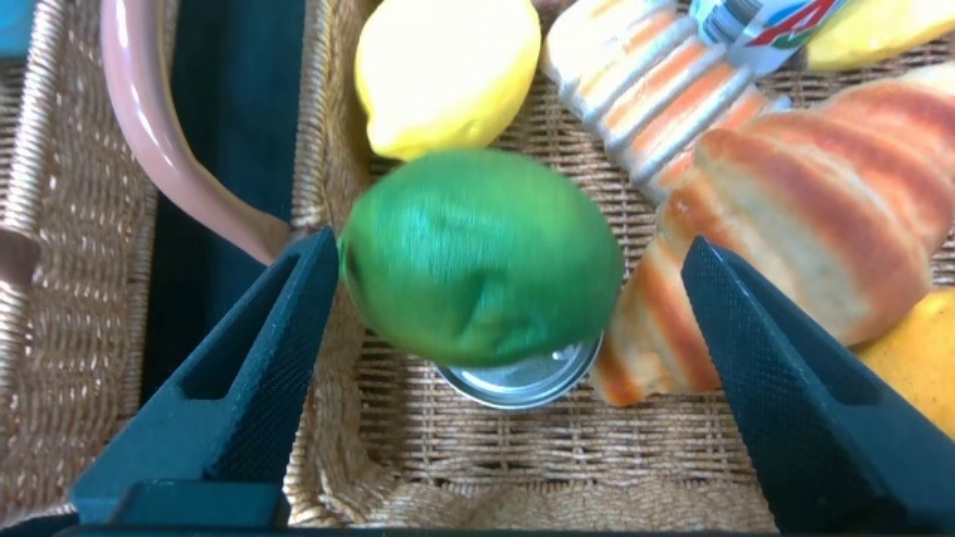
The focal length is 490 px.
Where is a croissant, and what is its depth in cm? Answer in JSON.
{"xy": [813, 188], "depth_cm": 13.6}
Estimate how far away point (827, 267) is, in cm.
13.9
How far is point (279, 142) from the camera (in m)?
0.237
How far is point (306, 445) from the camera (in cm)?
15.1
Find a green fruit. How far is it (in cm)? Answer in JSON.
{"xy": [482, 258], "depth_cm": 11.4}
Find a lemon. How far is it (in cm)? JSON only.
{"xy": [449, 51], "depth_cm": 17.0}
